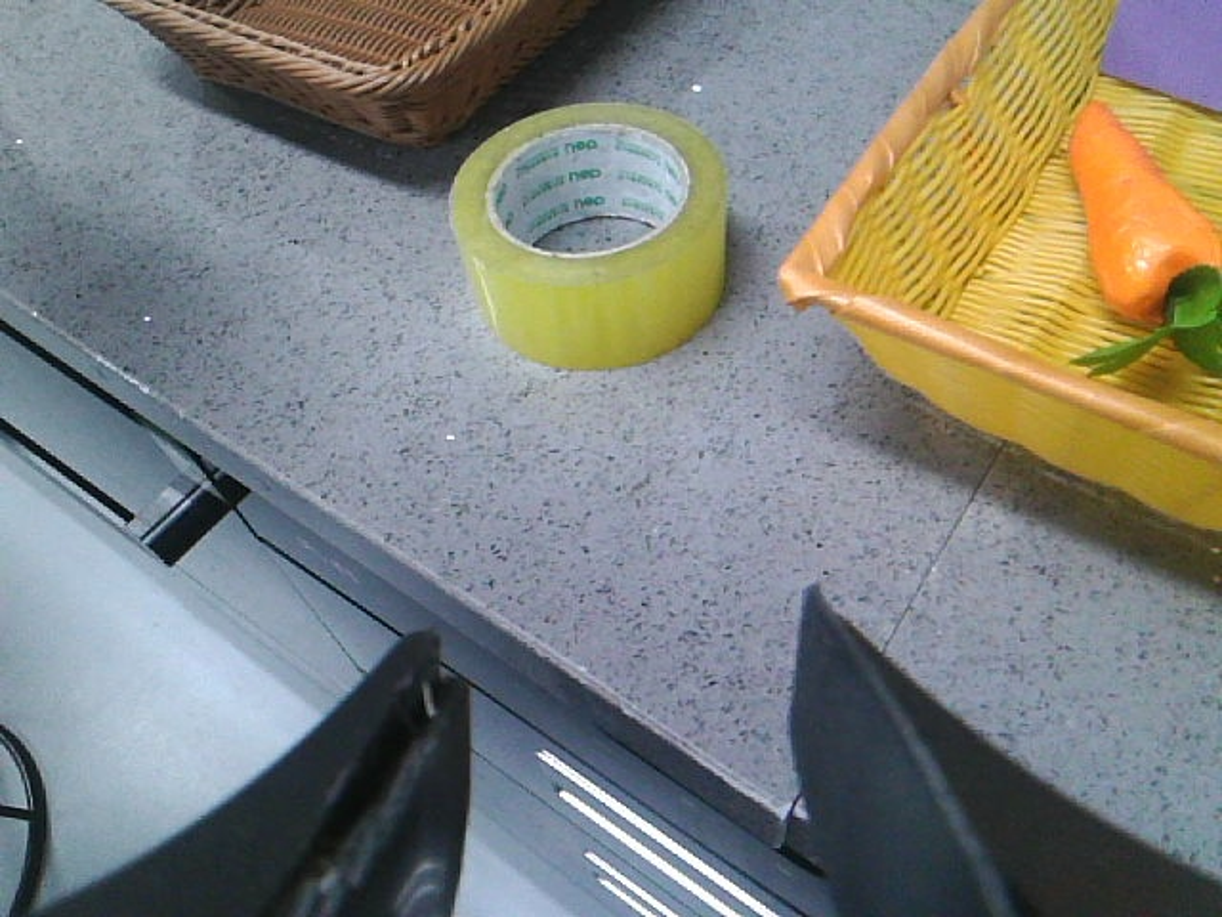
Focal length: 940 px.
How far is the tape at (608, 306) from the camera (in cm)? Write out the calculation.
Physical span ≈ 10.5 cm
Opposite edges: (457, 235), (724, 235)
Span in the image = 724 - 457 = 267 px
Depth = focal length · physical span / span in the image = 940 · 10.5 / 267 = 37.0 cm
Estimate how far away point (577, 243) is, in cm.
43.2
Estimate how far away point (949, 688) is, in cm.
29.3
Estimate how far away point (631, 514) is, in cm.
34.1
